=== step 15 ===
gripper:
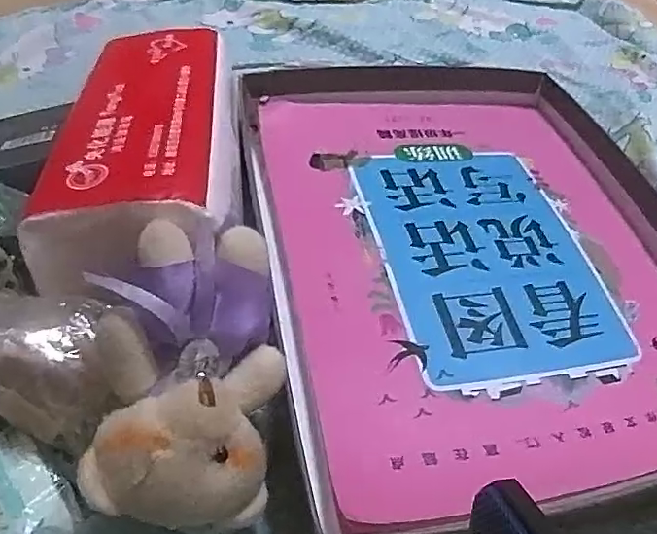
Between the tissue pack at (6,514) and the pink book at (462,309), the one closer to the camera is the tissue pack.
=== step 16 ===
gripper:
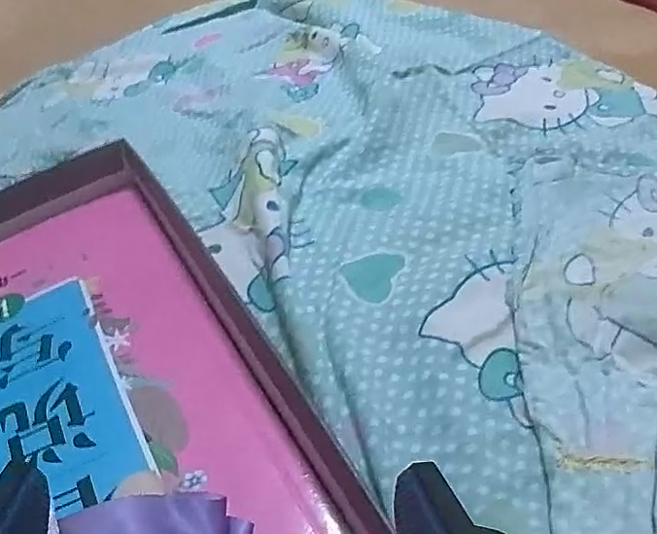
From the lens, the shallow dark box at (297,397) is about 18cm away.
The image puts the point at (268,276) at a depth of 25cm.
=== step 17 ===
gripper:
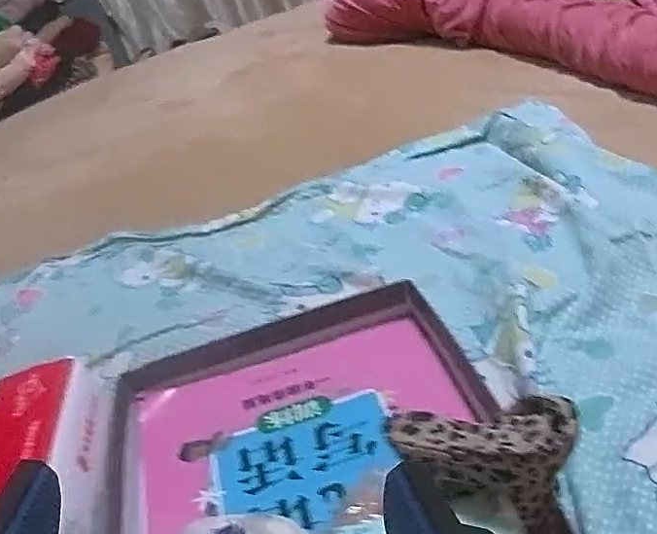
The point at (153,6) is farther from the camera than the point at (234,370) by 215cm.
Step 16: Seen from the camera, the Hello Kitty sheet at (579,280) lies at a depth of 23cm.
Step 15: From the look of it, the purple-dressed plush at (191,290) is 18cm from the camera.
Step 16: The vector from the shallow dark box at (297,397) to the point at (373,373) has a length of 4cm.
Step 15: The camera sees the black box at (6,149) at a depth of 27cm.
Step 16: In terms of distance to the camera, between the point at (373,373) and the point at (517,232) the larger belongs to the point at (517,232).
